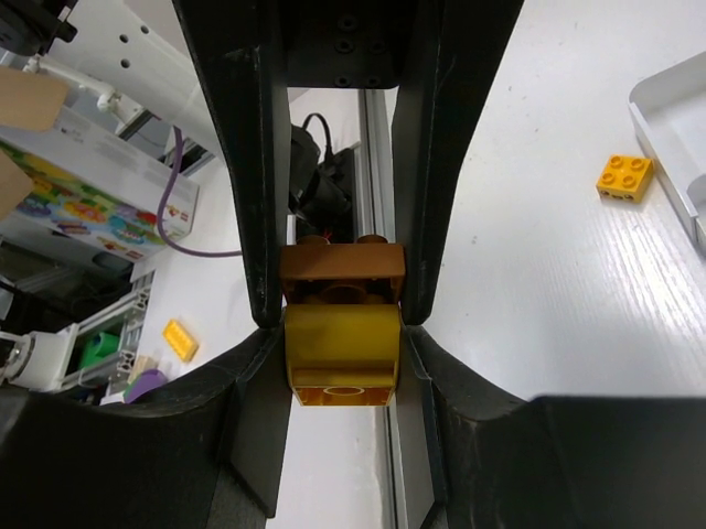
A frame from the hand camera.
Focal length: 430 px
Query: In terms of distance to the camera, which is greater: the point at (34,258) or the point at (673,185)?
Result: I'd go with the point at (34,258).
Query: Report the depth value at the point at (280,457).
Result: About 115 millimetres from the camera.
Query: Which has the larger depth value, the point at (105,378) or the point at (611,363)?
Result: Looks like the point at (105,378).
Query: what is distance between the point at (673,185) and the point at (105,378)
Result: 885 millimetres or so.
Query: How far away from the viewer does the point at (489,176) sit?
Result: It's 456 millimetres away.
Query: Tell me the distance between the camera and the point at (568,219).
Result: Estimated at 383 millimetres.
